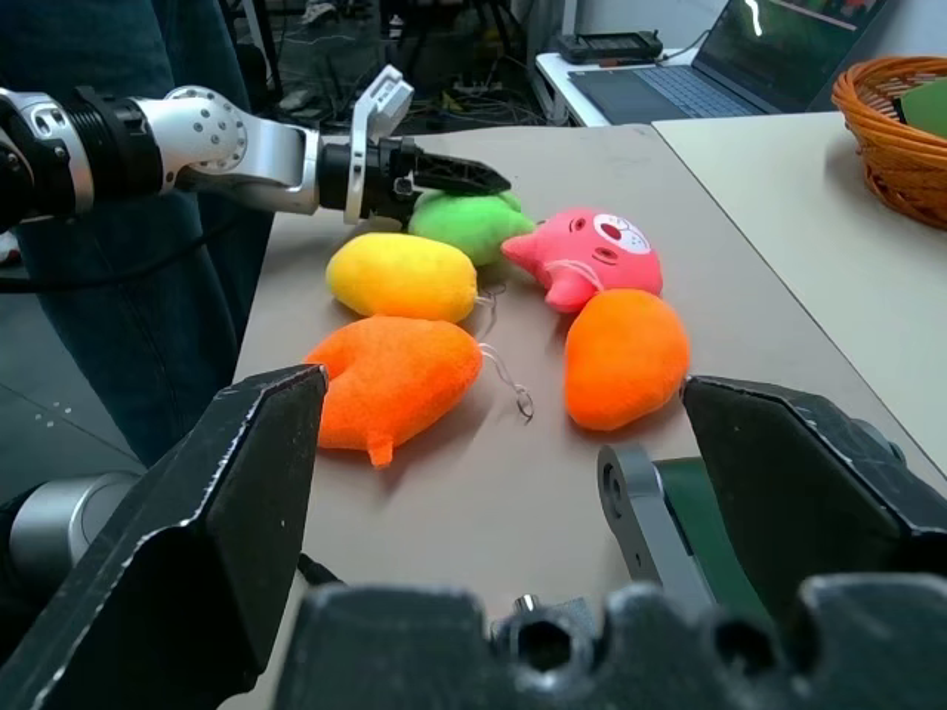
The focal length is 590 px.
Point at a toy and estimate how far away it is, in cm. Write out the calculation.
Location: (583, 252)
Edges: (525, 270), (650, 245)
Apparent size = √((650 - 525)² + (270 - 245)²) = 127 px
Physical size ≈ 8.4 cm
Depth = focal length × physical size / apparent size = 590 × 8.4 / 127 = 39.0 cm
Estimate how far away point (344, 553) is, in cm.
26.7
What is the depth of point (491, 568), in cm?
26.4
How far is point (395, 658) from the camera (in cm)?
4.4
